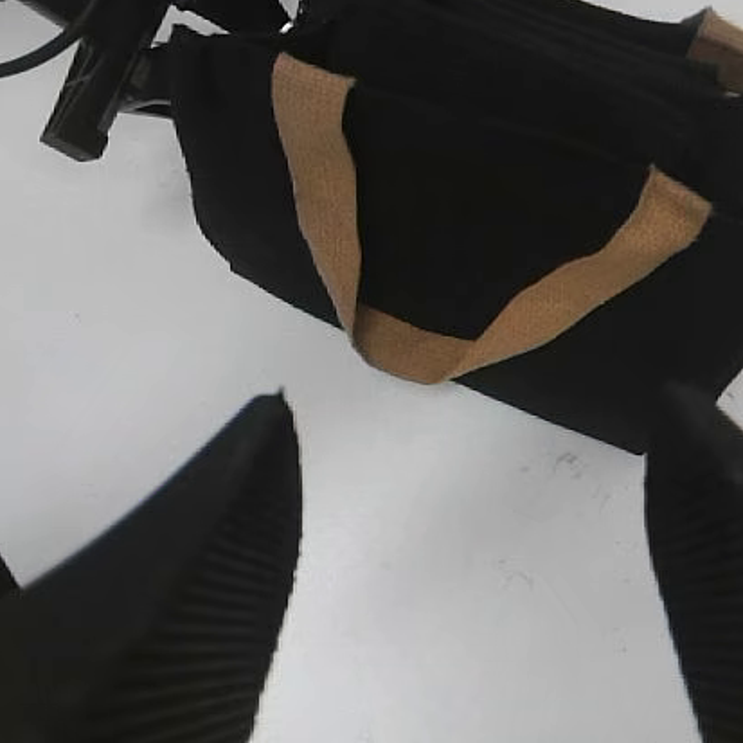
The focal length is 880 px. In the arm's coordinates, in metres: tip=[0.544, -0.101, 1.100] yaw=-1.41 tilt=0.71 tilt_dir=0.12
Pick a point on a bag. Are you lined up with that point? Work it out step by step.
Bag: at (502, 186)
Spot straight below the gripper: (447, 515)
Offset right in the image ≈ 0.016 m
Offset up in the image ≈ 0.107 m
Image right, in the arm's axes = (cos(yaw), sin(yaw)) = (cos(-1.41), sin(-1.41)) = (0.160, -0.987)
Image up, in the arm's axes = (-sin(yaw), cos(yaw)) = (0.987, 0.160)
Move = offset right · image right + offset up · image up = 0.016 · (0.160, -0.987) + 0.107 · (0.987, 0.160) = (0.108, 0.001) m
New position = tip + move = (0.544, -0.101) + (0.108, 0.001) = (0.652, -0.100) m
Length of the move = √(0.108² + 0.001²) = 0.108 m
Lined up (within 0.02 m)? 0.108 ≥ 0.02, so no
